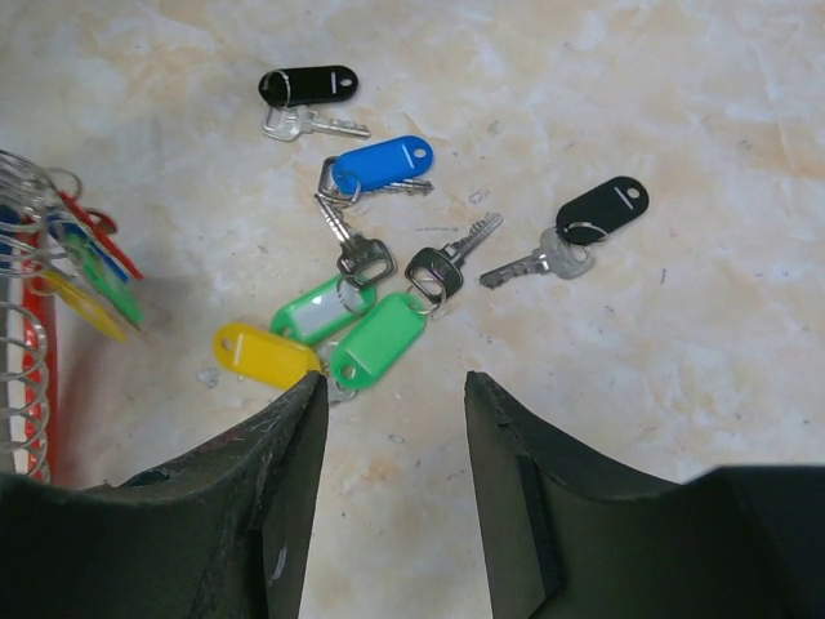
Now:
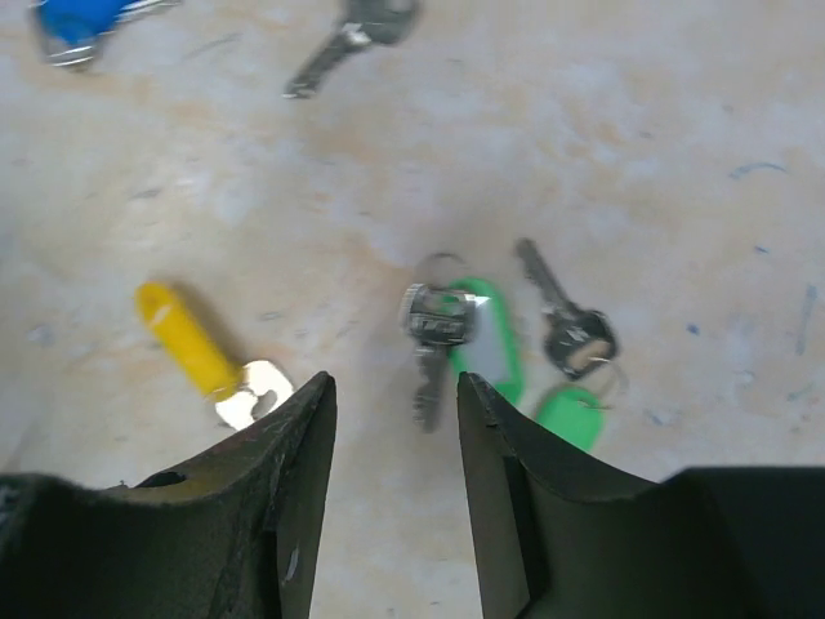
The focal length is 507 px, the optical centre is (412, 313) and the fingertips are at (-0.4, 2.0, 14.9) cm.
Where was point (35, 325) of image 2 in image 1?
[207, 368]
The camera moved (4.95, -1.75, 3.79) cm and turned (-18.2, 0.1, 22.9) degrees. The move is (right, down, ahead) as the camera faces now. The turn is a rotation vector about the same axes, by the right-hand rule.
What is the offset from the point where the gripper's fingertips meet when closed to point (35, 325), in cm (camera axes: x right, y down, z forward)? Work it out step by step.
Same point in image 1: (207, 368)
Lens distortion: small
With the camera's turn undone = (207, 368) rotated by (18.2, -0.1, -22.9) degrees = (213, 286)
Shift in x = 213 − 35 = 178 px
Pixels from centre = 213 − 412 = -199 px
Depth = (focal length × move right − pixels from centre × move ahead) / shift = (507 × 4.95 − (-199) × 3.79) / 178 = (2509.65 − (-754.21)) / 178 = 3263.86 / 178 = 18.3 cm
Right of the camera ≈ -13.8 cm
Down from the camera ≈ 0.4 cm
From the fingertips = (right, down, depth) − fingertips = (-13.8, 0.4, 18.3) − (-0.4, 2.0, 14.9) = (-13.4, -1.6, 3.4) cm
Between the fingers? no
